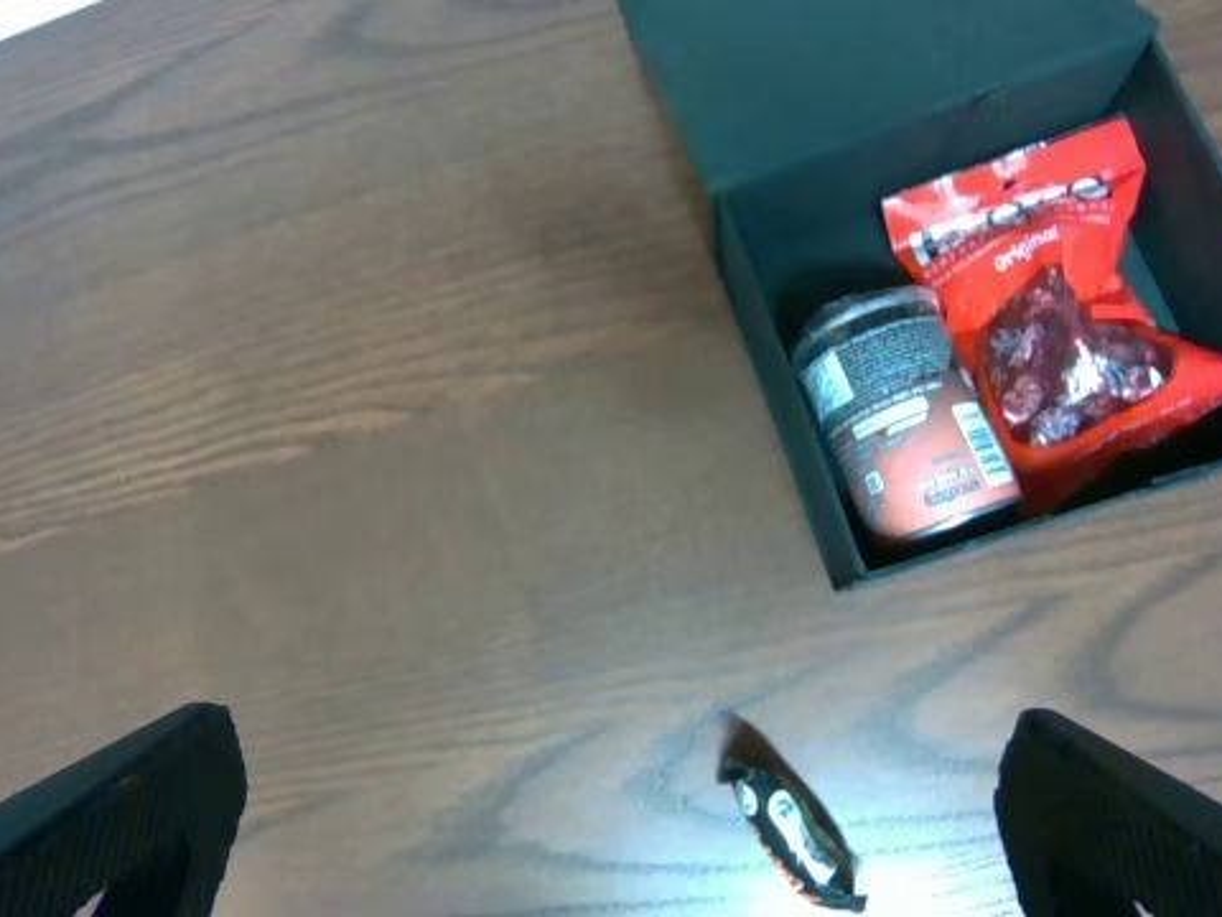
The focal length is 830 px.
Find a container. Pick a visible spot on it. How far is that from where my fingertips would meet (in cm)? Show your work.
Where the fingertips would meet: pixel (603, 751), depth: about 9.5 cm
Container: pixel (897, 408), depth: about 34.5 cm
Forward = object depth - fingertip depth = 34.5 - 9.5 = 25.0 cm
Right of the fingertips: about 12.0 cm
Down from the fingertips: about -5.5 cm
Straight-line distance = sqrt(forward^2 + right^2 + down^2) = sqrt(25.0^2 + 12.0^2 + (-5.5)^2) = 28.3 cm
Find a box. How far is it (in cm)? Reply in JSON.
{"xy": [836, 98], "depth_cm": 37.2}
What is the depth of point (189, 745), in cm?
8.6
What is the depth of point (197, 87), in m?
0.521
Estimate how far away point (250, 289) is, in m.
0.485
